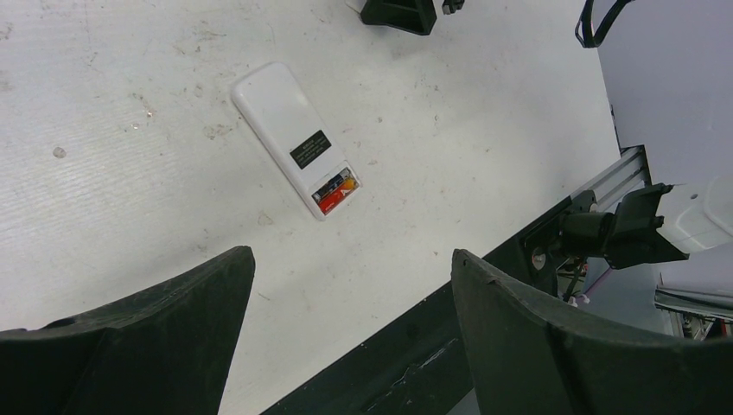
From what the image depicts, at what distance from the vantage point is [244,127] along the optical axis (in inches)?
12.01

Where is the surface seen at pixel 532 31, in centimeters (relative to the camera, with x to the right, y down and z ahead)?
(23.7, -25.4, 52.2)

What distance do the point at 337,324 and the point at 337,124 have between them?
186 millimetres

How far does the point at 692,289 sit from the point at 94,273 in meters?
0.918

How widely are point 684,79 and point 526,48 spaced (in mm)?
306

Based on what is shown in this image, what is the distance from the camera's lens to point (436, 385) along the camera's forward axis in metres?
0.408

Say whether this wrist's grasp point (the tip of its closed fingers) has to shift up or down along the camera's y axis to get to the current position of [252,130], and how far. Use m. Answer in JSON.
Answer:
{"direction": "up", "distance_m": 0.084}

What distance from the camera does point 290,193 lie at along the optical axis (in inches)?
12.79

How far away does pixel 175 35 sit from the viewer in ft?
0.913

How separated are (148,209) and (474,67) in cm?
38.7

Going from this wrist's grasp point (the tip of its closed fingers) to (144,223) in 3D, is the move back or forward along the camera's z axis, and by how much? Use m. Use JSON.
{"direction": "forward", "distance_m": 0.116}

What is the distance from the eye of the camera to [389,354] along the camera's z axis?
0.377 meters

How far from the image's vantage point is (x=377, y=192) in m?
0.374

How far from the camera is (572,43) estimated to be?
57.9 cm

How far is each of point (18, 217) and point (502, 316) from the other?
0.284m

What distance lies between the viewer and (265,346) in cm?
31.1

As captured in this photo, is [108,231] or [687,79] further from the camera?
[687,79]

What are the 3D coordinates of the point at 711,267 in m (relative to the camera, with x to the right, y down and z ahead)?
(0.619, 0.099, 0.658)

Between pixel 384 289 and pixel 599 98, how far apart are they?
1.705 feet

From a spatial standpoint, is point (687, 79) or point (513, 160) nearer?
point (513, 160)

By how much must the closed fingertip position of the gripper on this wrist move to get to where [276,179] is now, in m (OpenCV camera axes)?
(-0.070, -0.045, 0.169)

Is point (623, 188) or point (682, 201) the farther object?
point (623, 188)

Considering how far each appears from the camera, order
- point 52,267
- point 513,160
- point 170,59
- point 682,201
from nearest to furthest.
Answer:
1. point 52,267
2. point 170,59
3. point 682,201
4. point 513,160

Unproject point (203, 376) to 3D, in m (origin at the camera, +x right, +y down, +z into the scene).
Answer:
(-0.046, 0.047, 0.105)

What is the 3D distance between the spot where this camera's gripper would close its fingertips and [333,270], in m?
0.201

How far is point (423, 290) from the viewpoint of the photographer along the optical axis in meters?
0.404

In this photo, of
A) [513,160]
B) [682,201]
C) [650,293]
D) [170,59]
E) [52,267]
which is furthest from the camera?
[650,293]
